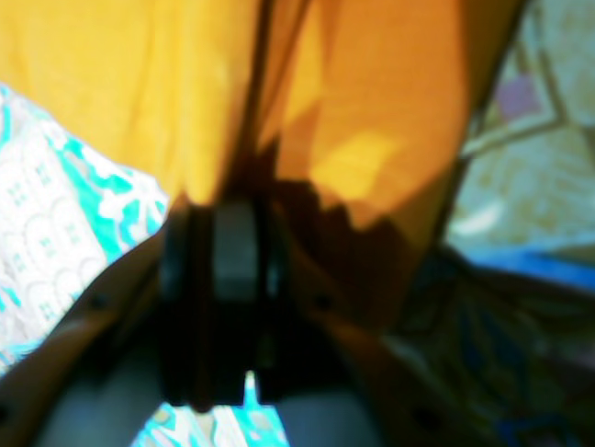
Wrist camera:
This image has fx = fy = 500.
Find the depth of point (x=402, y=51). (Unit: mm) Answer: Approx. 95 millimetres.
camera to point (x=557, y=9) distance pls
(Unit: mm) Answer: Approx. 86 millimetres.
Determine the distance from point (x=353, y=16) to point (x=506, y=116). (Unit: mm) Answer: Approx. 33 millimetres.
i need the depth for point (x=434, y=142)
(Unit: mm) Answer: Approx. 99 millimetres.
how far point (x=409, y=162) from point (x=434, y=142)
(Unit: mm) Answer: Approx. 6 millimetres.
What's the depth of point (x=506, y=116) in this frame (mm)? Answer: Approx. 95 millimetres.
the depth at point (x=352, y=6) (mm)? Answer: Approx. 96 millimetres.
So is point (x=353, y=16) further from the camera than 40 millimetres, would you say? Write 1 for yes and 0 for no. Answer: 1
